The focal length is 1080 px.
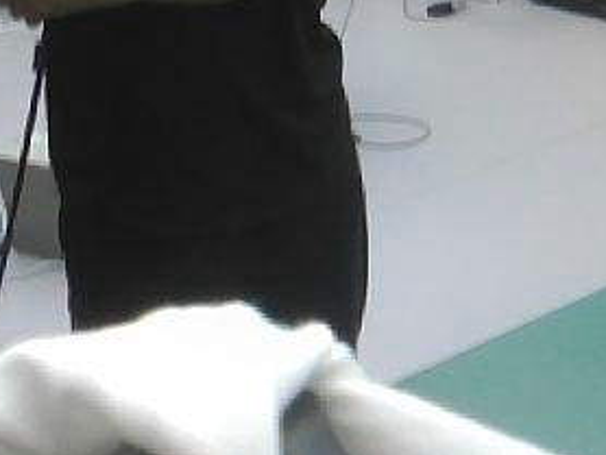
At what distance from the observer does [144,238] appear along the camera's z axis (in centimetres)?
120.4

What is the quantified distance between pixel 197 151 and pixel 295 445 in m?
1.08

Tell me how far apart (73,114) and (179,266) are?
0.691ft

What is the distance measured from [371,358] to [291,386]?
2.35 meters

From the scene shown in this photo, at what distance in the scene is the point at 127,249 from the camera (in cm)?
121.5

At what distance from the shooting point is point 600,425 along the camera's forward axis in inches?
38.24

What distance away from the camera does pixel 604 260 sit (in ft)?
8.96

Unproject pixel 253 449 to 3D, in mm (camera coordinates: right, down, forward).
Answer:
(-4, 20, 97)

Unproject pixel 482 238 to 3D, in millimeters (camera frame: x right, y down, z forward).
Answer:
(469, 27, 2866)

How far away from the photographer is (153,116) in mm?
1149

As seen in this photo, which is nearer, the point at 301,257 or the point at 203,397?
the point at 203,397

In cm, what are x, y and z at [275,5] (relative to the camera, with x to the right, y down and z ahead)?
(-2.9, -24.1, 115.8)

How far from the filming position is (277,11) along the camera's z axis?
116.2 cm

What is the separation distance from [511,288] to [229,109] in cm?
160.6

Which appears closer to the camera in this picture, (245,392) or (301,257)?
(245,392)

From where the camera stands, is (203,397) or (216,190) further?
(216,190)

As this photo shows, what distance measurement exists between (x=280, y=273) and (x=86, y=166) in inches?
10.17

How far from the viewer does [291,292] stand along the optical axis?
1280mm

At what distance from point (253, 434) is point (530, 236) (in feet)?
9.26

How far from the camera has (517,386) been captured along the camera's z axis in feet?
3.38

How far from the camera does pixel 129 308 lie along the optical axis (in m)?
1.25
